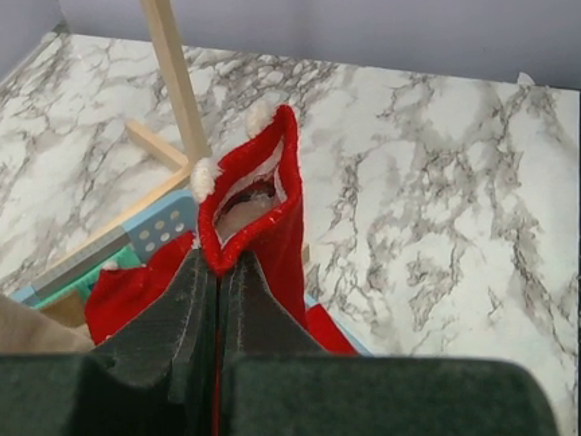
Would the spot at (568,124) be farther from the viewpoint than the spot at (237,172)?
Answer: yes
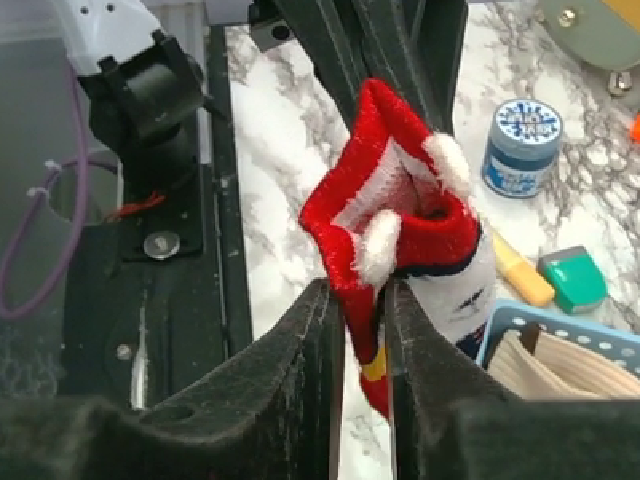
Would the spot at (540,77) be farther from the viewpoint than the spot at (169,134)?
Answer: yes
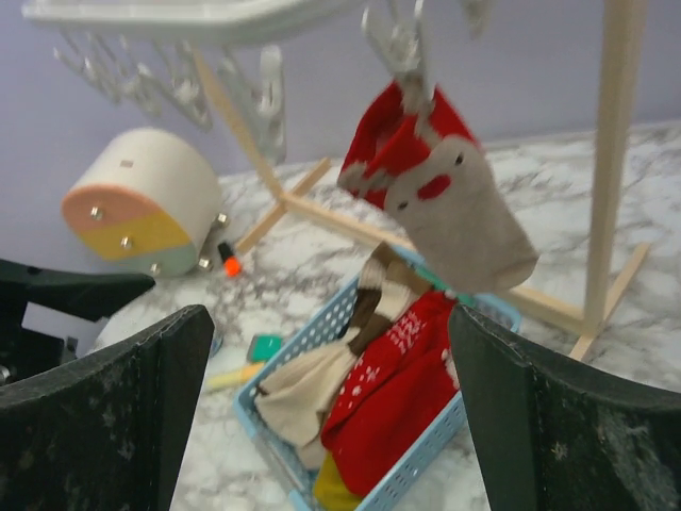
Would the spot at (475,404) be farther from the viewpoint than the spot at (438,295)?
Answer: no
